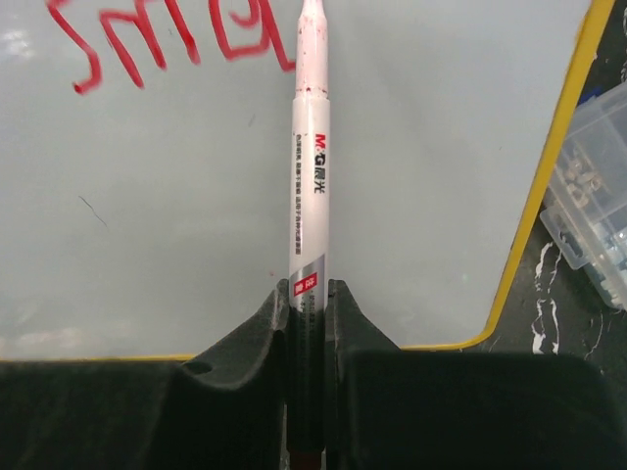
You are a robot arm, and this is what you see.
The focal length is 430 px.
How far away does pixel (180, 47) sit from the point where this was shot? Pixel (180, 47) sits about 13.4 centimetres away.
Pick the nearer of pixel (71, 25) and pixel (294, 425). The nearer one is pixel (294, 425).
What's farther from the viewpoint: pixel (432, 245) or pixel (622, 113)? Probably pixel (622, 113).
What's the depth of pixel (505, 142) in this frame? Pixel (505, 142) sits about 15.5 centimetres away.
